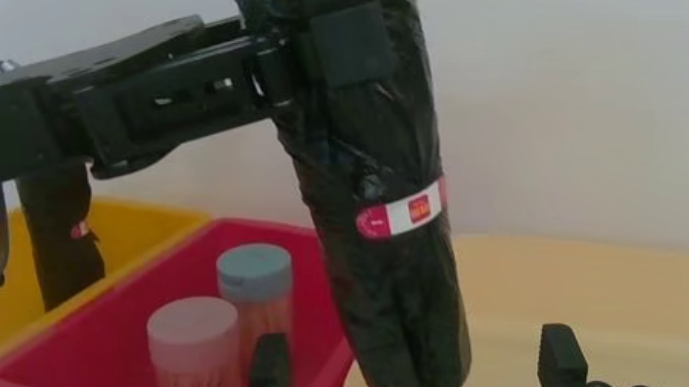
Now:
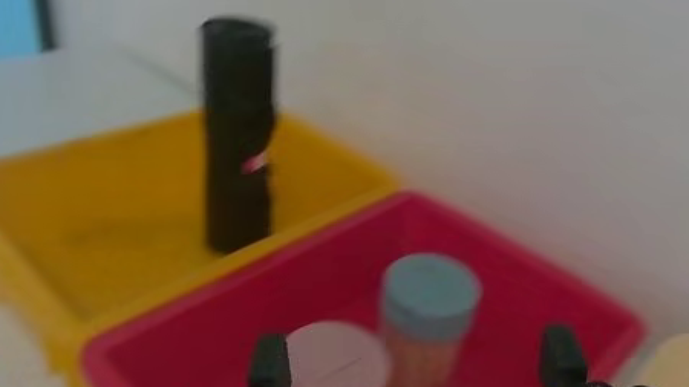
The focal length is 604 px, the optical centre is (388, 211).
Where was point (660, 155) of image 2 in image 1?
[449, 85]
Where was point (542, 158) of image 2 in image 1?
hidden
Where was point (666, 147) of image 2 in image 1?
[451, 78]
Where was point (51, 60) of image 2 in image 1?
out of view
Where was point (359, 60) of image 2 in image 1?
hidden
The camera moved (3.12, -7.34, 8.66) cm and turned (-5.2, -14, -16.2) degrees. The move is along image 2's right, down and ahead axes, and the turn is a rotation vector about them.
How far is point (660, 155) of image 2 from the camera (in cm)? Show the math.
Same point in image 1: (449, 85)
Lens distortion: small
With the camera's turn undone = (449, 85) rotated by (5.2, 14, 16.2) degrees = (651, 63)
Disparity in y = 63 - 155 = -92 px
Pixels from centre = 63 - 211 = -148 px
Depth = (focal length · move down - pixels from centre · move ahead) / disparity = (604 · (-7.34) - (-148) · 8.66) / (-92) = (-4433.36 - (-1281.68)) / (-92) = -3151.68 / (-92) = 34.3 cm
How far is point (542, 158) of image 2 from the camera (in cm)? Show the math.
Same point in image 1: hidden, so can't triangulate
Depth by eye ≈ 39.2 cm
